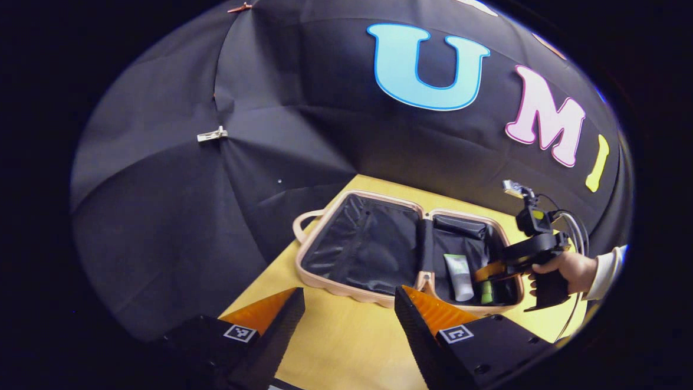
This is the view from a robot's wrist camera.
the spot at pixel <332, 170> depth from viewpoint	71.5 centimetres
viewer distance to the spot at pixel <385, 71>	38.6 centimetres
excess range of the spot at pixel <282, 174> relative to the spot at pixel <365, 241>	26.1 centimetres
distance to the spot at pixel <397, 172> minus distance to the spot at pixel <373, 241>	25.9 centimetres
the spot at pixel <486, 218> camera distance	42.4 centimetres
